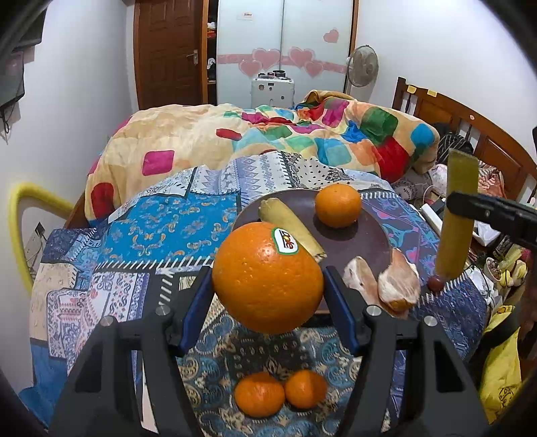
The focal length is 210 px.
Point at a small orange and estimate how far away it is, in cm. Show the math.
Location: (338, 204)
Endpoints: (338, 183), (338, 228)
Size in pixels = 228 - 183 = 45 px
Real size ≈ 5.7 cm
Distance from the camera = focal length × real size / size in pixels = 210 × 5.7 / 45 = 26.6 cm
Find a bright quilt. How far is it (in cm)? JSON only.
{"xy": [345, 132], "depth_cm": 75.3}
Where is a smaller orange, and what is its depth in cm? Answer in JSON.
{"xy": [306, 387], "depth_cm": 10.9}
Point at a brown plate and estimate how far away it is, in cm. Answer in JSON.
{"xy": [364, 238], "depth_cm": 25.0}
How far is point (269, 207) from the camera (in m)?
0.247
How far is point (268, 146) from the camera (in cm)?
48.5
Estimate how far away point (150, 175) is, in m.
0.460
